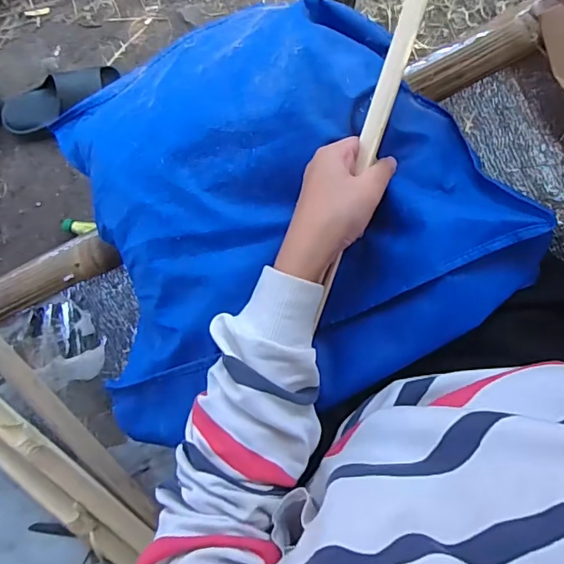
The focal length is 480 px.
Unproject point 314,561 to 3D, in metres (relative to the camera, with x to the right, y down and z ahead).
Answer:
(0.017, 0.138, 0.269)

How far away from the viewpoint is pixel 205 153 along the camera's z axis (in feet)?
1.350

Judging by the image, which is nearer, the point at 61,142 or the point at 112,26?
the point at 61,142

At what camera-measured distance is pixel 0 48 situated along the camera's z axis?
1.054 m

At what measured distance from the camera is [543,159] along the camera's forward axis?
47.3 centimetres

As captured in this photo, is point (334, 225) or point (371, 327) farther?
point (371, 327)

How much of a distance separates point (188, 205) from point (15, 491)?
0.452m

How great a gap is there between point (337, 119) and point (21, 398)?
493 millimetres

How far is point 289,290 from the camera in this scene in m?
0.350

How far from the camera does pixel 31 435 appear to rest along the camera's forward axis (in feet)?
1.915

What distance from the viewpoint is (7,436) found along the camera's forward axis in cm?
59.8

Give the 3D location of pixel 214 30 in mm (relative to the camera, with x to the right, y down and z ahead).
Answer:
(-70, -261, 456)

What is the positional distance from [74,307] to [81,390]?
10.3cm

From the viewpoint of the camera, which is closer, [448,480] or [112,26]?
[448,480]

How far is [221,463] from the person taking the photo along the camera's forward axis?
1.129 feet

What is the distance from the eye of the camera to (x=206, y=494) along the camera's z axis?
1.106ft

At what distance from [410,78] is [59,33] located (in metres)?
0.955

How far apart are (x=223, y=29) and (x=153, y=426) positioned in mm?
391

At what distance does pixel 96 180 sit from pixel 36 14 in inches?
33.99

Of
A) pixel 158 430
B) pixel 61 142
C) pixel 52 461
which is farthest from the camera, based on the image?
pixel 52 461

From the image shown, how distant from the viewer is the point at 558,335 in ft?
1.350

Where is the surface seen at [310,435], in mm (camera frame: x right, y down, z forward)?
(21, 108, 374)

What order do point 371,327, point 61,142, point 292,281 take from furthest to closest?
1. point 61,142
2. point 371,327
3. point 292,281
